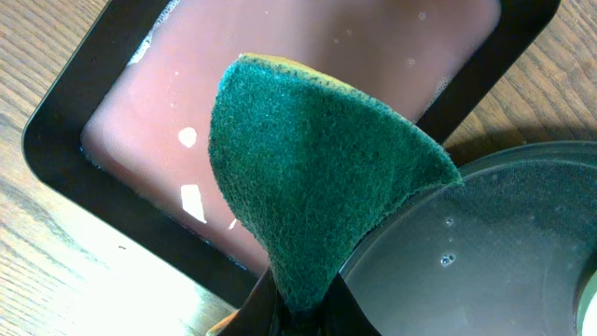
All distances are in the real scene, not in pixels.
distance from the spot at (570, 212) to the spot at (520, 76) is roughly 116 mm
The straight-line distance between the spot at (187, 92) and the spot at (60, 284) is 173 mm.
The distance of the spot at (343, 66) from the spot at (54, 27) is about 185 mm.
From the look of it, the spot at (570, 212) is 234 mm from the camera.
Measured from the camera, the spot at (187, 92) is 198 mm away.
